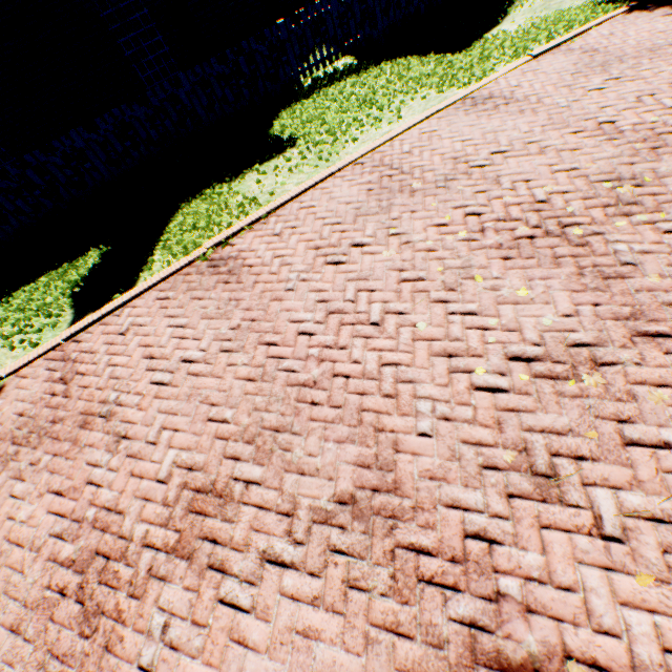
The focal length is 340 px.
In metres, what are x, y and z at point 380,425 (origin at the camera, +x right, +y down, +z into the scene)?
(0.40, 0.81, 3.01)

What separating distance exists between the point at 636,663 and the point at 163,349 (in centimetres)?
493

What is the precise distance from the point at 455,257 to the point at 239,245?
3.29 meters

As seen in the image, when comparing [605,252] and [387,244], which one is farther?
[387,244]

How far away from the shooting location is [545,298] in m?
3.33

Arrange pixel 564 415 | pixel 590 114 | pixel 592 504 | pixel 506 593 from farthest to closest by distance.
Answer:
pixel 590 114, pixel 564 415, pixel 592 504, pixel 506 593

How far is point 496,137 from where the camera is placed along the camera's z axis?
17.5ft

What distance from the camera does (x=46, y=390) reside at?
4.51 m

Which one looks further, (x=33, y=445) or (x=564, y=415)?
(x=33, y=445)

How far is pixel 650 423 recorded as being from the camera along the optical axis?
97.8 inches

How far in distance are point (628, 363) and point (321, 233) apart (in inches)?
151

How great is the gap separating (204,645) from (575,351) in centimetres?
373

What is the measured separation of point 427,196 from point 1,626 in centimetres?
639

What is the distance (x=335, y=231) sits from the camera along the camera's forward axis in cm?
490

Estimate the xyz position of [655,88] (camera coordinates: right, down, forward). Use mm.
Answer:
(4825, -3731, 5070)

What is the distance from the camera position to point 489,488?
8.23ft

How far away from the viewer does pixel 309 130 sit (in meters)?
6.92

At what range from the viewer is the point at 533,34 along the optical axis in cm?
790

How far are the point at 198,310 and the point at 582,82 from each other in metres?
7.34

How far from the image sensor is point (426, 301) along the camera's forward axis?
12.1 feet

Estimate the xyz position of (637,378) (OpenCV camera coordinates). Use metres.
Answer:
(2.41, 0.34, 2.69)

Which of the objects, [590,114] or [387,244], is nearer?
[387,244]

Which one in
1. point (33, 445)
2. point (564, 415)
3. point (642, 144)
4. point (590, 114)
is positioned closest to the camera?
point (564, 415)
